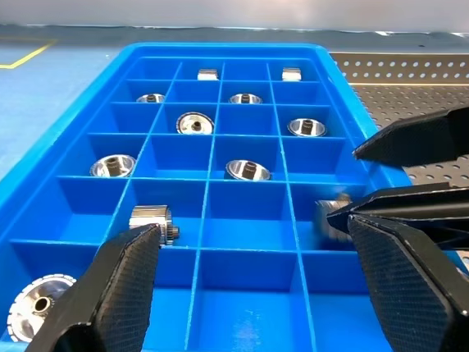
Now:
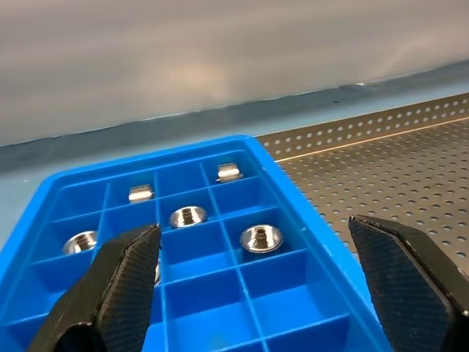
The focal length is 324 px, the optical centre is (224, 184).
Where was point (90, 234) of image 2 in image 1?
[158, 96]
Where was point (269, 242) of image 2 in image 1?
[313, 132]
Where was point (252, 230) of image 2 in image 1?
[301, 121]
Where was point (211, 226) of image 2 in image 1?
[265, 108]
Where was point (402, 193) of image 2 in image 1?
hidden
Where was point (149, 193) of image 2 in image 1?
[215, 76]
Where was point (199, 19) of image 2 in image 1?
out of view
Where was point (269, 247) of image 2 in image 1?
[312, 134]
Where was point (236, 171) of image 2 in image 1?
[299, 77]
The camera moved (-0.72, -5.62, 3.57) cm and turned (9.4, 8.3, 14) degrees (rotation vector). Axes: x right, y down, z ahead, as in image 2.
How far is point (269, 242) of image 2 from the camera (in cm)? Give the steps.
Same point in image 1: (313, 132)
Lens distortion: small
With the camera's turn undone = (313, 132) rotated by (-9.4, -8.3, -14) degrees = (255, 172)
Parallax in y = 172 - 242 = -70 px
Pixels from centre = 172 - 184 = -12 px
Depth = (focal length × move down - pixels from centre × move ahead) / parallax = (324 × (-5.62) - (-12) × 3.57) / (-70) = (-1820.88 - (-42.84)) / (-70) = -1778.04 / (-70) = 25.4 cm
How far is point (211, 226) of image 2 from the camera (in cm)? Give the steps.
Same point in image 1: (265, 108)
Lens distortion: small
With the camera's turn undone = (265, 108) rotated by (-9.4, -8.3, -14) degrees = (205, 161)
Parallax in y = 161 - 226 = -65 px
Pixels from centre = 161 - 184 = -23 px
Depth = (focal length × move down - pixels from centre × move ahead) / parallax = (324 × (-5.62) - (-23) × 3.57) / (-65) = (-1820.88 - (-82.11)) / (-65) = -1738.77 / (-65) = 26.8 cm
